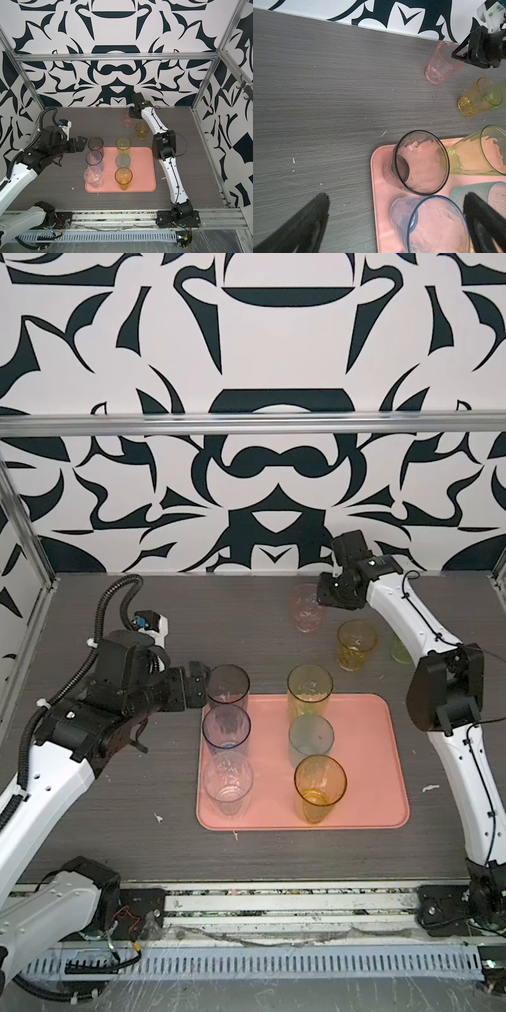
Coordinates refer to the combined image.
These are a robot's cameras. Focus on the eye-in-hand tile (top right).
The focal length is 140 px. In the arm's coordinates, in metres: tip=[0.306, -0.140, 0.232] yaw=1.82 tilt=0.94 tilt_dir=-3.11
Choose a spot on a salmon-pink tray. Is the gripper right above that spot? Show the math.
Salmon-pink tray: at (380, 197)
Going straight down, the gripper lands at: (363, 196)
Offset right in the picture ≈ 0.035 m
Offset up in the picture ≈ -0.001 m
Picture right, in the arm's axes = (cos(yaw), sin(yaw)) = (cos(1.82), sin(1.82)) = (-0.247, 0.969)
Picture up, in the arm's axes = (-sin(yaw), cos(yaw)) = (-0.969, -0.247)
Move = offset right × picture right + offset up × picture up = 0.035 × (-0.247, 0.969) + (-0.001) × (-0.969, -0.247) = (-0.008, 0.034) m
New position = tip + move = (0.306, -0.140) + (-0.008, 0.034) = (0.298, -0.106) m
Length of the move = √((-0.008)² + 0.034²) = 0.035 m
Lined up (within 0.02 m)? 0.035 ≥ 0.02, so no
